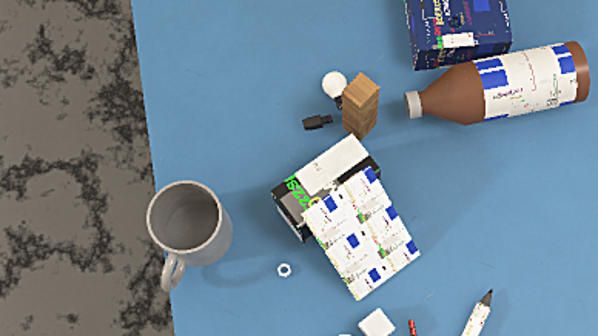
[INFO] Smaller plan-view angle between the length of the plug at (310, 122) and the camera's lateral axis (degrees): 12 deg
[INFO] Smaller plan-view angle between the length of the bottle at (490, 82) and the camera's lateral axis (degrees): 11 deg
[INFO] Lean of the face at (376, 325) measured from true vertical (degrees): 90 deg
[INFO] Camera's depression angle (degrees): 72 deg
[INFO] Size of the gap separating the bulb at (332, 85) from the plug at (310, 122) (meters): 0.010 meters
